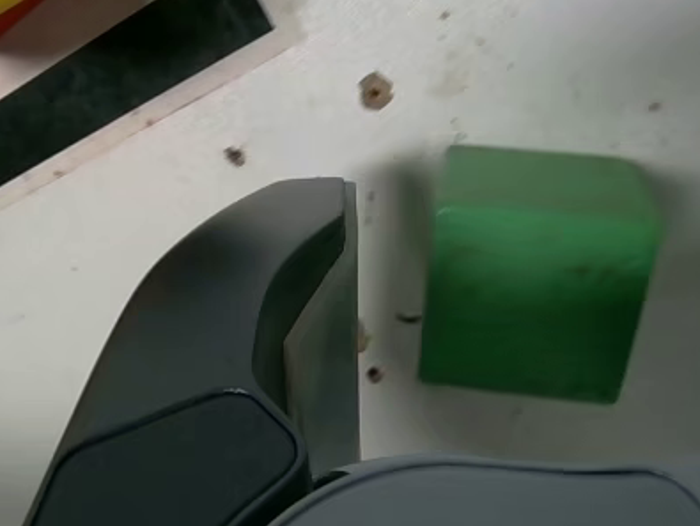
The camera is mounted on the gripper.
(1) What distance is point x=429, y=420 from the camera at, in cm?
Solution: 19.4 cm
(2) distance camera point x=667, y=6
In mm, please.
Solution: 139 mm
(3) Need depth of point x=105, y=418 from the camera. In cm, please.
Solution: 7.5 cm
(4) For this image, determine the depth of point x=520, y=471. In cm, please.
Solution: 6.3 cm
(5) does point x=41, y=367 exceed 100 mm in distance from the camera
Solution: Yep
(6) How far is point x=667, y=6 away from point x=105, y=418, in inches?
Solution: 5.1 in
